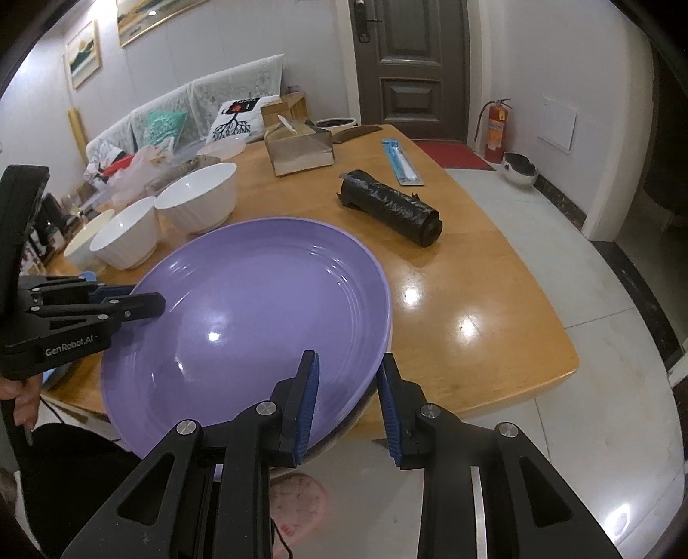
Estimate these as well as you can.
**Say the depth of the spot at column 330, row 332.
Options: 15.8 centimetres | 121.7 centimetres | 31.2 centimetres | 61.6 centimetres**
15.8 centimetres

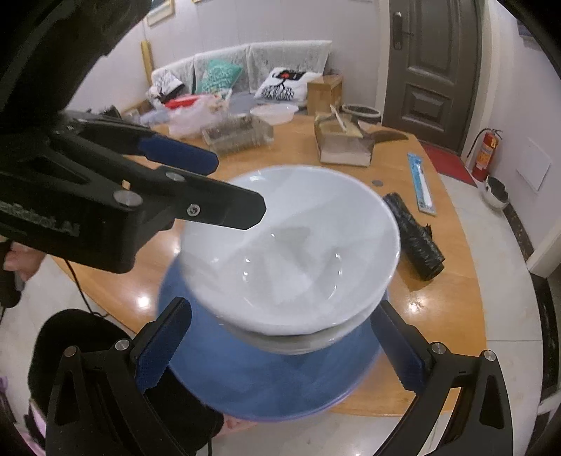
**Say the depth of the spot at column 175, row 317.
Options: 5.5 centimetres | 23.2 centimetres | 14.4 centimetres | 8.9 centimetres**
8.9 centimetres

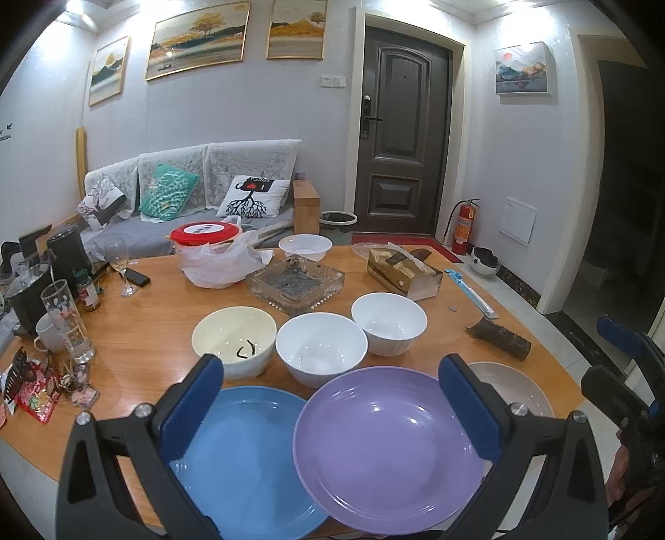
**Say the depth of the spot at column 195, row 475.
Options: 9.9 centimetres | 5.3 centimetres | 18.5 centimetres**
18.5 centimetres

